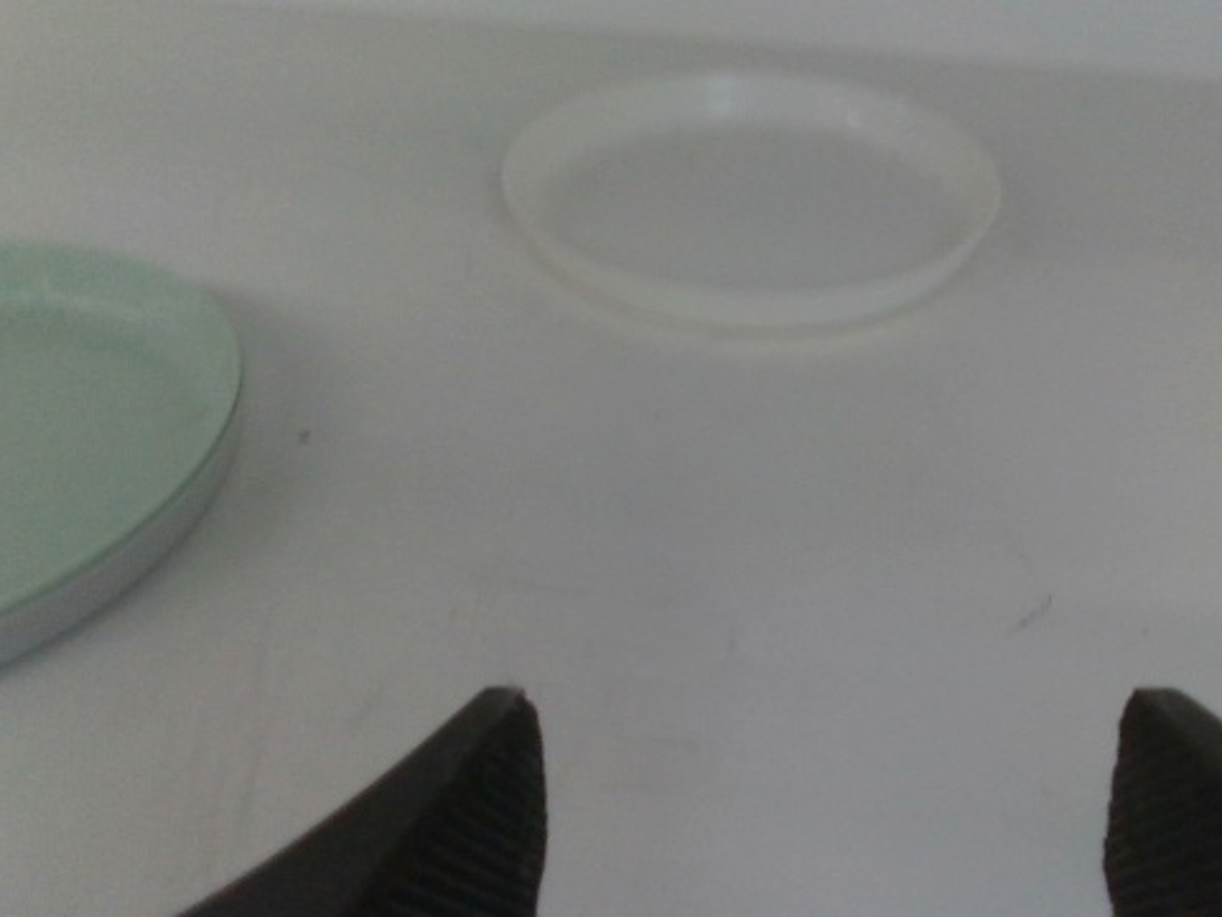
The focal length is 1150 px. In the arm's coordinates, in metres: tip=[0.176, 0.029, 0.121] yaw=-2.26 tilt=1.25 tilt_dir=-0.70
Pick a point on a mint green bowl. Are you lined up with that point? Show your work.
Mint green bowl: pixel (98, 342)
Going straight down, the gripper lands: below the image
Error right in the image ~ -0.221 m
Error up in the image ~ 0.238 m
Image right, in the arm's axes = (cos(yaw), sin(yaw)) = (cos(-2.26), sin(-2.26)) = (-0.636, -0.772)
Image up, in the arm's axes = (-sin(yaw), cos(yaw)) = (0.772, -0.636)
Move = error right * image right + error up * image up = -0.221 * (-0.636, -0.772) + 0.238 * (0.772, -0.636) = (0.324, 0.019) m
Goal = tip + move = (0.176, 0.029) + (0.324, 0.019) = (0.500, 0.048) m
Distance to move = sqrt(0.324**2 + 0.019**2) = 0.325 m
Lined up (within 0.02 m)? 0.325 >= 0.02, so no
